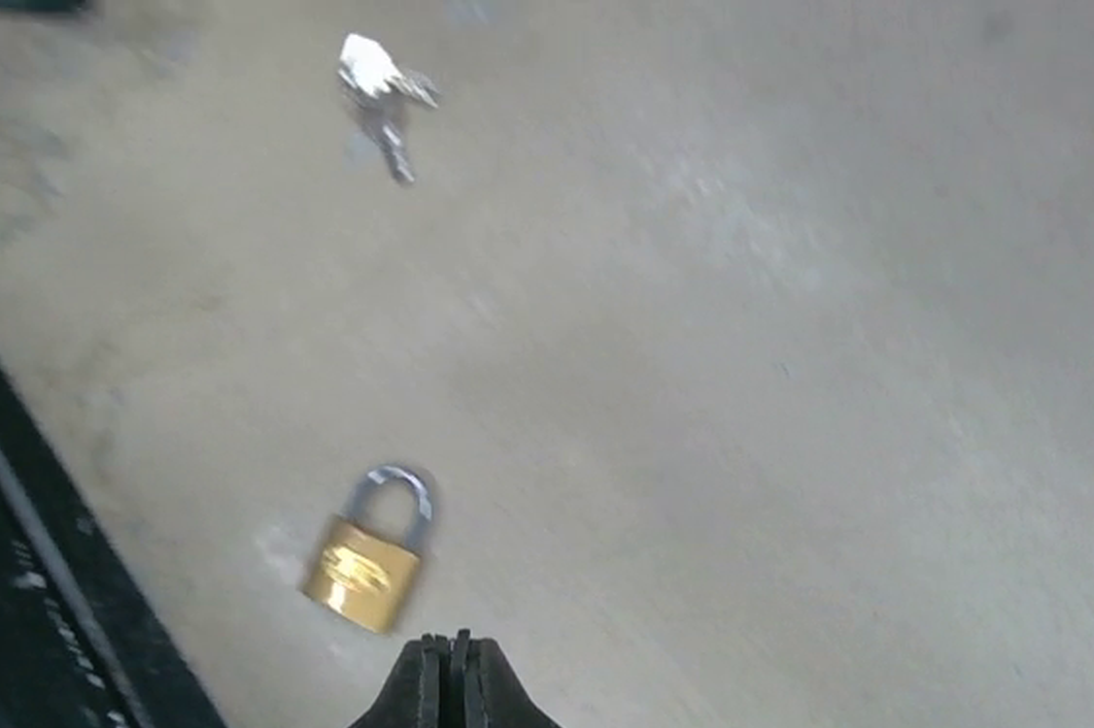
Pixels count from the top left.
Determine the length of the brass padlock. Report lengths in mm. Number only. 57
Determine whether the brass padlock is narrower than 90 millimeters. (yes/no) yes
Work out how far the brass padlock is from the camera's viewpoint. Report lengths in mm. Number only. 302
